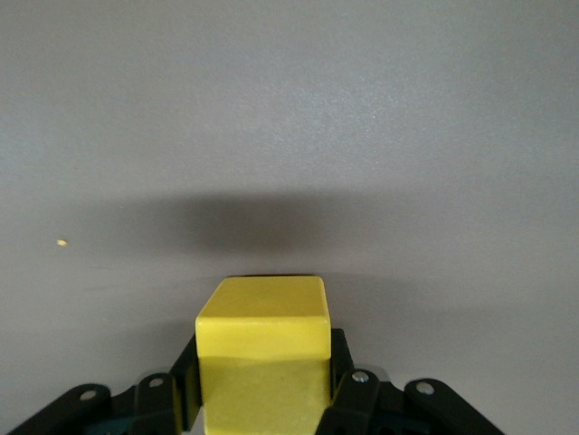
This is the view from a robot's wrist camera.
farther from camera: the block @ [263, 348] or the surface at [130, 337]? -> the surface at [130, 337]
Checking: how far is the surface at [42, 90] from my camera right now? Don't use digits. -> seventeen centimetres
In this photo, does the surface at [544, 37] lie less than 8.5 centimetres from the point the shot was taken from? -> nope
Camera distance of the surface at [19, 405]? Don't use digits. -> nineteen centimetres
